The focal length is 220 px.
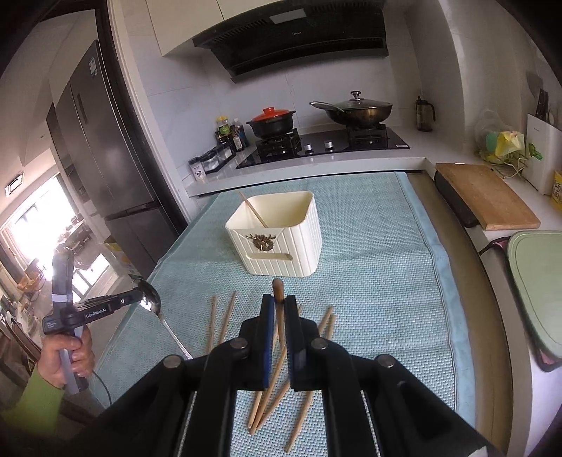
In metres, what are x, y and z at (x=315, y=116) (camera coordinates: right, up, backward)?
(0.221, 0.747, -1.104)

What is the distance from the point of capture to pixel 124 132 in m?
0.737

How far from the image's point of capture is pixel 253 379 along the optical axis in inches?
2.38

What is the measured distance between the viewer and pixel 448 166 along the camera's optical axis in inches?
18.10

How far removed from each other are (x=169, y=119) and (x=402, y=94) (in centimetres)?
125.2

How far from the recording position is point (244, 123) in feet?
4.000

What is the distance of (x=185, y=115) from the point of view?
91.9cm

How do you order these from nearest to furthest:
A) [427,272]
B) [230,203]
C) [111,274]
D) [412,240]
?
[427,272] → [412,240] → [230,203] → [111,274]

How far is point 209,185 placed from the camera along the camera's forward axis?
2.999 feet

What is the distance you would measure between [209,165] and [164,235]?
48.9 cm

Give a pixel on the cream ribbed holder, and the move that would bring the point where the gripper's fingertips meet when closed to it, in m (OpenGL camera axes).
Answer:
[281,239], offset (0.005, 0.044, -0.244)

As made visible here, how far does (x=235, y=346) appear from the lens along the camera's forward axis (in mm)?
69

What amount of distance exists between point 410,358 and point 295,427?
7.55 inches

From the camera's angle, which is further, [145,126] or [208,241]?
[145,126]

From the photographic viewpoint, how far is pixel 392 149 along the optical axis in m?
0.687

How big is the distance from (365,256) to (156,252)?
1.347 metres

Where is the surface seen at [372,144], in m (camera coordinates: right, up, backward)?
(0.392, 0.409, -0.768)

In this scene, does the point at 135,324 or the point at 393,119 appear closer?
the point at 135,324
